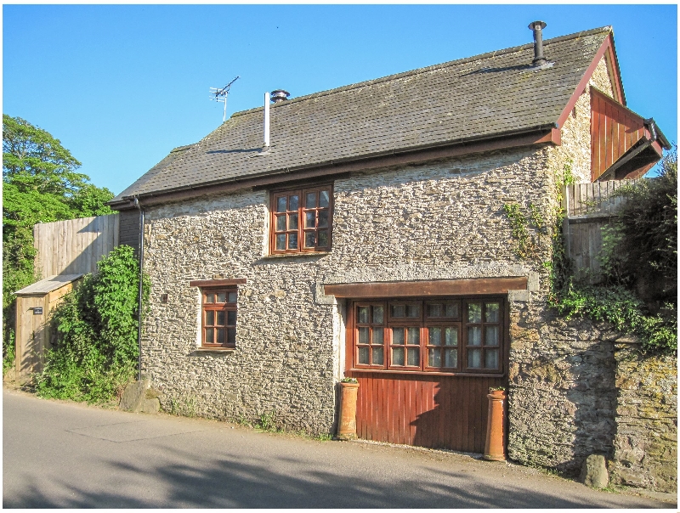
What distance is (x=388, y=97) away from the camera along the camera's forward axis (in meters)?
13.5

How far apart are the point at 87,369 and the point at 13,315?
12.5 ft

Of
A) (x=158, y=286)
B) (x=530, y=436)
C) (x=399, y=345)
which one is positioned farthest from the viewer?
(x=158, y=286)

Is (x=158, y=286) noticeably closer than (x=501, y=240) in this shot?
No

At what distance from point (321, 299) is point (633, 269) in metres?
4.98

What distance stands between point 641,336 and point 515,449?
7.80 ft

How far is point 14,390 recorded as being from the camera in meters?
15.9

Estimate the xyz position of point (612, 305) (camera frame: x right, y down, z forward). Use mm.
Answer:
(3536, 634, 8758)

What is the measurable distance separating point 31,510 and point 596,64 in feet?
35.1

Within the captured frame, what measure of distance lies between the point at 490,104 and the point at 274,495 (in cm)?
711

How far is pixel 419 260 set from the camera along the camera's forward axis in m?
10.7

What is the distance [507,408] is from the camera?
9.71 meters

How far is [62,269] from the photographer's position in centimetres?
1741

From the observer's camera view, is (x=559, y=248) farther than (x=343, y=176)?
No

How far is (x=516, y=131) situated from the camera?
9.79 m

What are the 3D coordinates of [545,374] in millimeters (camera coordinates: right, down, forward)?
(2833, 1625, 9312)

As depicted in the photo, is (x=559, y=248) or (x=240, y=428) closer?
(x=559, y=248)

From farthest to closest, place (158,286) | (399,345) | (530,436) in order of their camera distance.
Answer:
(158,286), (399,345), (530,436)

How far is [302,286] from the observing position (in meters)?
11.9

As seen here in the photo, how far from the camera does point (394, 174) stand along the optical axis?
11180 millimetres

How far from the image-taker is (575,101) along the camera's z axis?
10719 mm

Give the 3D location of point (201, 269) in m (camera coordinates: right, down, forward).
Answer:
(-2.77, 0.26, 13.47)

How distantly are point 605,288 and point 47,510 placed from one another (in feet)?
23.8
